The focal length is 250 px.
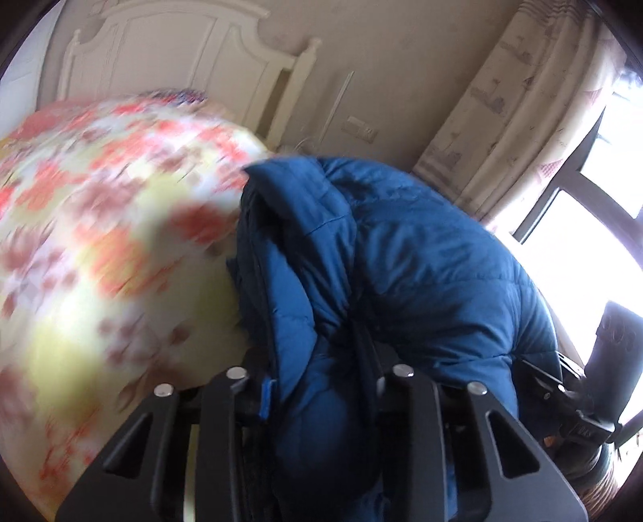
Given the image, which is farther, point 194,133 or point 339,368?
point 194,133

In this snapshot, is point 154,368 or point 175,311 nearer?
point 154,368

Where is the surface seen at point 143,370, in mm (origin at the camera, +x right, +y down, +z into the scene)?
(-117, 71, 122)

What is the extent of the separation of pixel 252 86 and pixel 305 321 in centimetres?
115.3

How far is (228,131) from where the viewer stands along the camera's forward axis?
40.7 centimetres

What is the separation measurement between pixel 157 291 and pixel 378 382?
17.9cm

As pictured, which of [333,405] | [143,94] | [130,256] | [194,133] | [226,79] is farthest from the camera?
[226,79]

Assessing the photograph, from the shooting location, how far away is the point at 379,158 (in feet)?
3.940

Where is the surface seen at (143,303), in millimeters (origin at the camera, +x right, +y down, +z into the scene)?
(-136, 31, 154)

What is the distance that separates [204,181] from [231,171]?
7.3 centimetres

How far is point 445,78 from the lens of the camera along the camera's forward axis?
0.890 meters

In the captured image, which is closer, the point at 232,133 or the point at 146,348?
the point at 146,348

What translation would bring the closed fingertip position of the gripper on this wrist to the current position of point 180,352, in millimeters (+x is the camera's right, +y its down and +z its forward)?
(-97, 27, 15)

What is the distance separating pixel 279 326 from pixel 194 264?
0.488ft

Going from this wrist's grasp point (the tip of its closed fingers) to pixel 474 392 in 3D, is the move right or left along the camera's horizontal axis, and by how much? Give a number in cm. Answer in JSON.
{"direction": "right", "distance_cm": 5.1}

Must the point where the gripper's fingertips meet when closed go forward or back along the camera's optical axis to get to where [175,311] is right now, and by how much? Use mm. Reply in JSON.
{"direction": "forward", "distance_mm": 35}

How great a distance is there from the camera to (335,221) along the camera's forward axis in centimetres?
12.5

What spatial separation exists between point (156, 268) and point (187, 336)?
0.069 m

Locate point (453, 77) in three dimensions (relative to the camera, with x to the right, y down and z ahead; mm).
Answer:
(695, -976, 883)

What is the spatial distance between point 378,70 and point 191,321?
1.249 m

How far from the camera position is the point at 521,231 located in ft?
3.003

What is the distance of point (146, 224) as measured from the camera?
188 millimetres

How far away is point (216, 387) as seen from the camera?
0.068 m

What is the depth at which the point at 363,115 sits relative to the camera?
1.044 meters

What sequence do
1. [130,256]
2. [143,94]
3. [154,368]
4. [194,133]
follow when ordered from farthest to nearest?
1. [143,94]
2. [194,133]
3. [130,256]
4. [154,368]

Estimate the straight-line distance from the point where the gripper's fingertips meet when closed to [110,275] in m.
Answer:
0.161

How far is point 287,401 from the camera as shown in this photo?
3.31 inches
